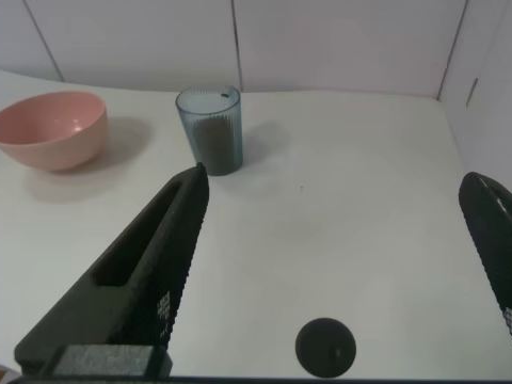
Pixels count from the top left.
- the cup maximum length (centimetres): 12.5
- the cup breadth (centimetres): 7.5
- the cup at (209, 129) distance from the bowl at (48, 127) (centimetres): 29.6
